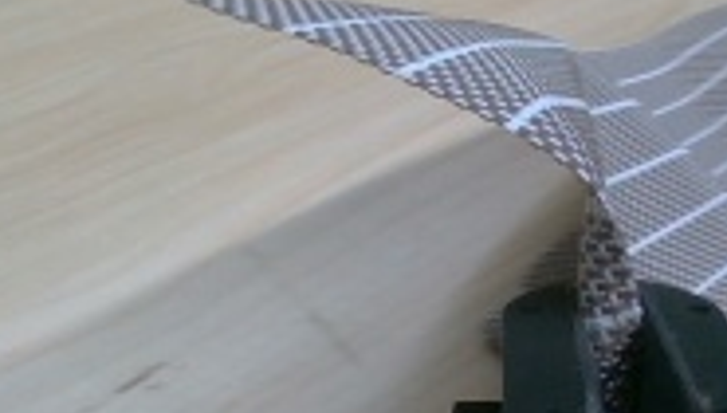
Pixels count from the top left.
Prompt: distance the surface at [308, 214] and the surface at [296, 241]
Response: About 0.4 inches.

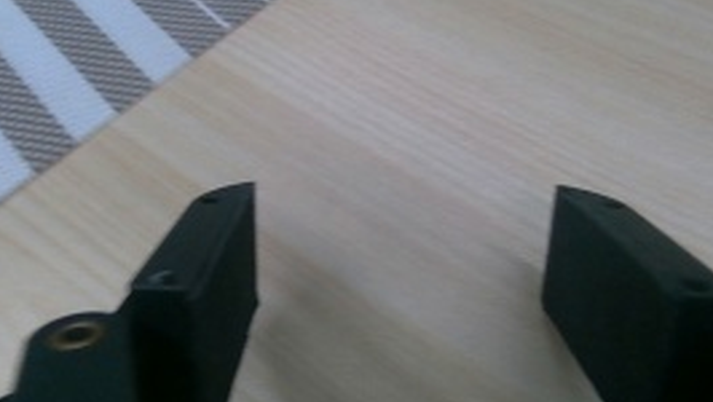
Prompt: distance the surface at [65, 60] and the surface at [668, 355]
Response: About 5.6 inches.

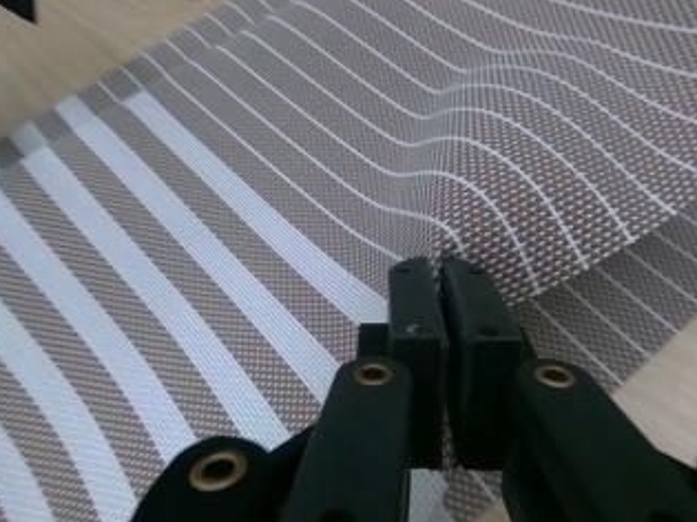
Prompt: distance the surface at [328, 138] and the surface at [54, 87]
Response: About 9.1 inches.

